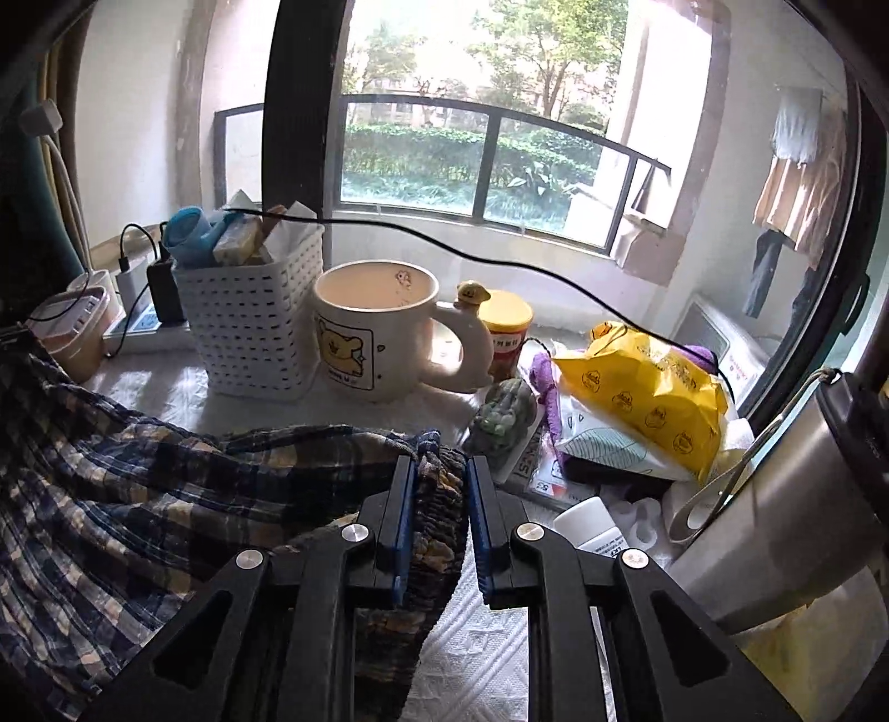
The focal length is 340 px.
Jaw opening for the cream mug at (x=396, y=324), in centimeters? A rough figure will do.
12 cm

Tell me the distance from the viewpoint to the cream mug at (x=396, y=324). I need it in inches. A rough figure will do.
Somewhere near 9 in.

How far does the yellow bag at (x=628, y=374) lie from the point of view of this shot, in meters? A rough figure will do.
I'd say 0.21 m.

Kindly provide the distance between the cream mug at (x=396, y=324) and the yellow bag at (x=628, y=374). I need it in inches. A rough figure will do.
approx 6 in

